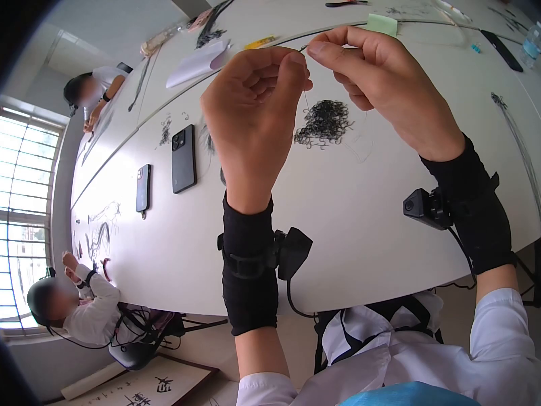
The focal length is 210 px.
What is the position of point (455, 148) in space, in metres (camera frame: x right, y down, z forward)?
(0.135, -0.044, 0.104)

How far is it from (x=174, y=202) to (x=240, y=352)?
0.365 metres

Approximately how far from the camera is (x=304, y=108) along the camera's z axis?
361 millimetres

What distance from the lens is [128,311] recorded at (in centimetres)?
70.9

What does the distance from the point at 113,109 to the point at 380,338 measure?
1.437 metres

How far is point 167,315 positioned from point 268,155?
104.2cm

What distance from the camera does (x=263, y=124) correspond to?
13.6cm

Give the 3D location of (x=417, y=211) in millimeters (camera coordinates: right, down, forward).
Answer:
(150, 7, 174)

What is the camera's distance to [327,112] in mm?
342

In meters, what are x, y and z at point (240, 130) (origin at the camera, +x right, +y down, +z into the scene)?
(-0.021, -0.051, 0.138)

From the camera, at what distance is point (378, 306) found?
15.15 inches

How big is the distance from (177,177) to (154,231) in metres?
0.166

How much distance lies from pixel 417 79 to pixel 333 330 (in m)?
0.520

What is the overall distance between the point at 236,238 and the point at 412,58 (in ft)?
0.737

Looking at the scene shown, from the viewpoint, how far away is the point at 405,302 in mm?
365

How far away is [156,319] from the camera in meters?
0.794

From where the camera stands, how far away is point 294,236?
222mm

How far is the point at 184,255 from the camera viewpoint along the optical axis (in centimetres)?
45.0
